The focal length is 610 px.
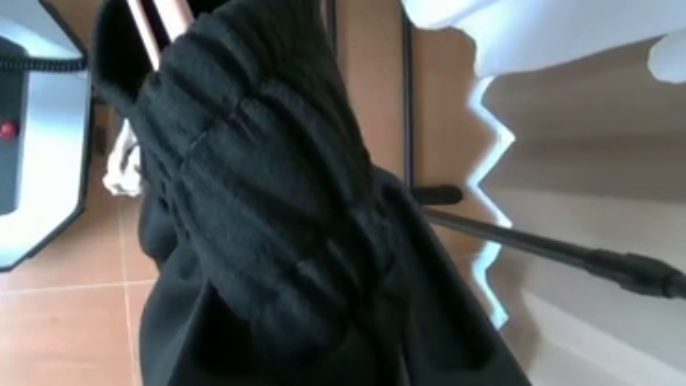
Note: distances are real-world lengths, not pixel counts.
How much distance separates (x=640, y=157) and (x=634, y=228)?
0.11 meters

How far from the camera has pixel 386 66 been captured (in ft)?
4.29

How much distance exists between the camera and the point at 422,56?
1.33 meters

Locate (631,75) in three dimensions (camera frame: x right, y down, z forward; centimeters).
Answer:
(42.3, -17.4, 94.7)

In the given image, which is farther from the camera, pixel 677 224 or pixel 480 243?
pixel 480 243

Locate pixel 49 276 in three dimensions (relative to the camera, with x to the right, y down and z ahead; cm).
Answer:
(-58.3, 16.6, 113.9)

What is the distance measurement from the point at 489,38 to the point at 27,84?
725 millimetres

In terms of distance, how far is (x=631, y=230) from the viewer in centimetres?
98.8

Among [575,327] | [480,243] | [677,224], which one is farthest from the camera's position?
[480,243]

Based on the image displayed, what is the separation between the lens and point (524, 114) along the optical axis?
1238 millimetres

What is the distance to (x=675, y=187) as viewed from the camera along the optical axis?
898 millimetres

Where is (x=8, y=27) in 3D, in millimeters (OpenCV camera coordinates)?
(-511, -255, 875)

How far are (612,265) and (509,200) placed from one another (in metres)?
0.72

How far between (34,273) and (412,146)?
0.83 metres

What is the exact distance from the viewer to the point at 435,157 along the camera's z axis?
53.32 inches

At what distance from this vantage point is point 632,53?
919mm

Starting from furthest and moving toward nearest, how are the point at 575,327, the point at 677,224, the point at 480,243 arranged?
1. the point at 480,243
2. the point at 575,327
3. the point at 677,224

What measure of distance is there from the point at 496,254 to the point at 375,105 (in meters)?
0.42

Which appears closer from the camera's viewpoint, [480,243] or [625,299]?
[625,299]

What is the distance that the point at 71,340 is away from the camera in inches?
45.70

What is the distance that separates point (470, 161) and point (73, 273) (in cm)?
88.0

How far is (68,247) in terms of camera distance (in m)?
1.15

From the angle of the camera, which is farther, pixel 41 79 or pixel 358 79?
pixel 358 79
